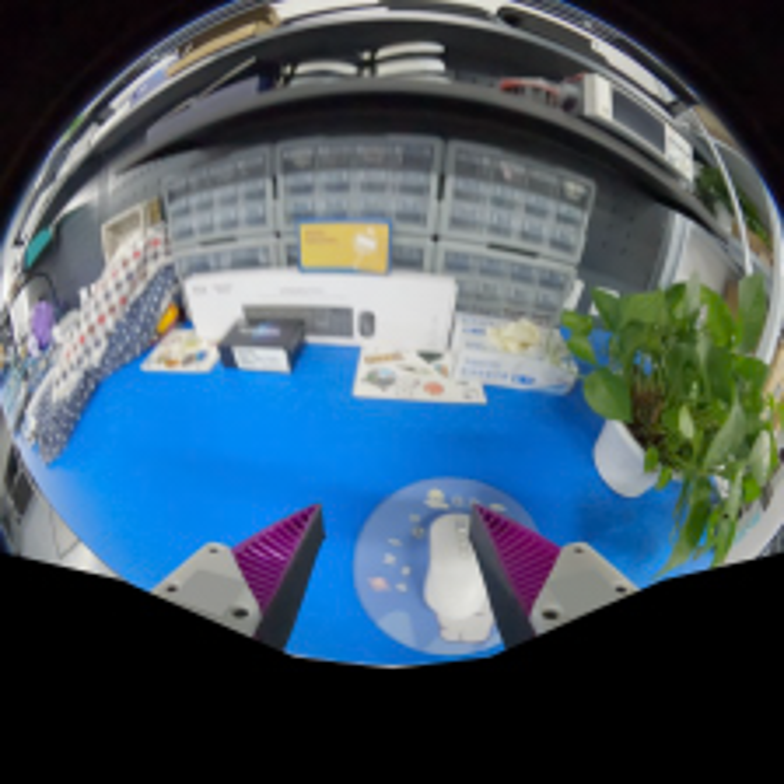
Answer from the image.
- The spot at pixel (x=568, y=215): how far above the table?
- Approximately 291 millimetres.
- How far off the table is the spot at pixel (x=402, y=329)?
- Approximately 44 millimetres.
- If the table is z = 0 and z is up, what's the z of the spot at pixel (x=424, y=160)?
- Approximately 337 millimetres.
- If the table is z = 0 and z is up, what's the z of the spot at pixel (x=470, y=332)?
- Approximately 68 millimetres.
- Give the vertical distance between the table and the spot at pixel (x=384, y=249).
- Approximately 187 millimetres.
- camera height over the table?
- Approximately 323 millimetres.
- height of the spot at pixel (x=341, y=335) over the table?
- Approximately 23 millimetres.
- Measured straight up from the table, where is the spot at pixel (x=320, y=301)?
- Approximately 89 millimetres.
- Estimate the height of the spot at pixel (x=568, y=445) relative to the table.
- Approximately 0 millimetres.
